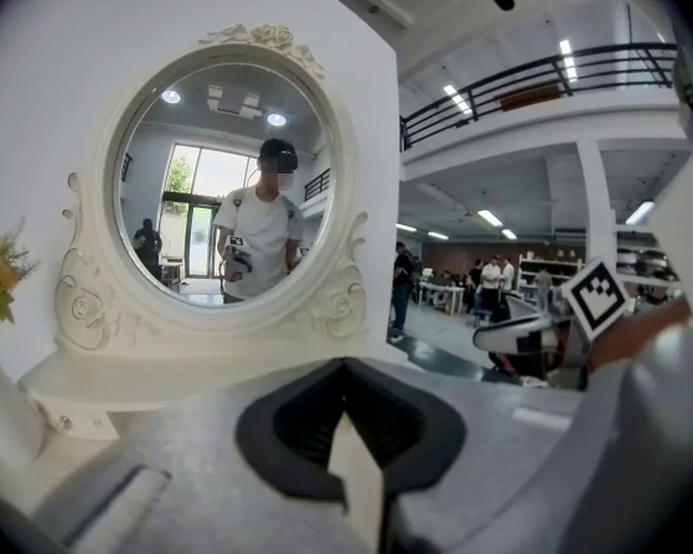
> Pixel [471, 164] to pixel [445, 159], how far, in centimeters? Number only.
37.3
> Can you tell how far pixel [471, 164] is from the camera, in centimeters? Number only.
197.7
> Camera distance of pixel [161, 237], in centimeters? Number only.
25.1
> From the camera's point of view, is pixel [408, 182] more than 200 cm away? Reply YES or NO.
YES
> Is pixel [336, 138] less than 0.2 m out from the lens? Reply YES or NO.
NO
